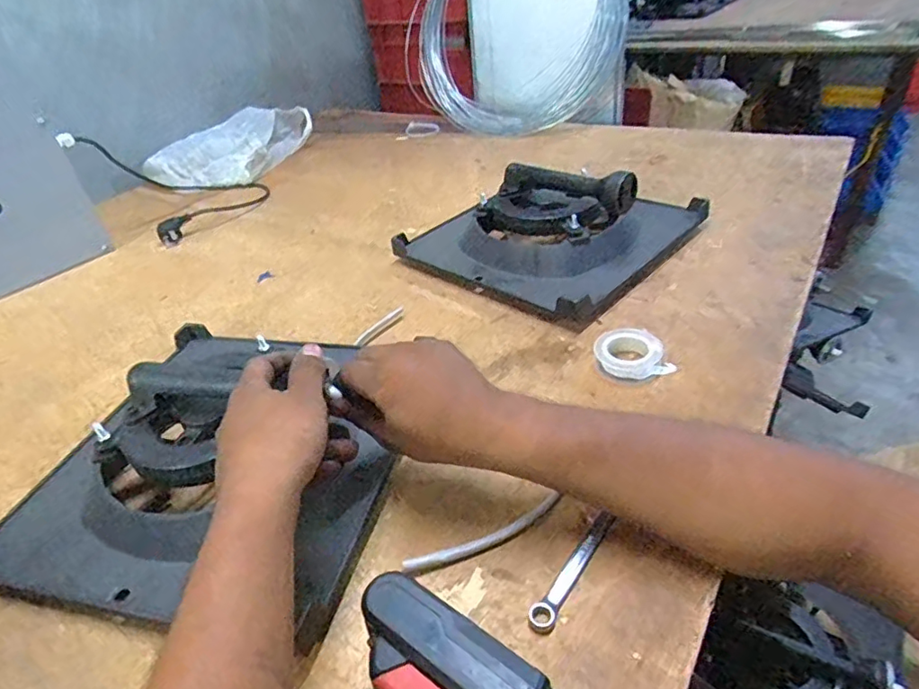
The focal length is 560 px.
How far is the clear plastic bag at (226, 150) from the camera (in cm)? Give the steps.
Endpoints: (157, 181), (308, 110)
Actual span: about 35.4 cm
Span in pixels = sqrt((308 - 157)^2 + (181 - 110)^2) = 167 px
Depth = focal length * actual span / span in pixels = 560 * 35.4 / 167 = 118.7 cm
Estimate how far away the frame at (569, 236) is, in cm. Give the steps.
Endpoints: (391, 246), (708, 203)
Actual span: about 40.4 cm
Span in pixels = sqrt((708 - 391)^2 + (246 - 203)^2) = 320 px
Depth = focal length * actual span / span in pixels = 560 * 40.4 / 320 = 70.7 cm
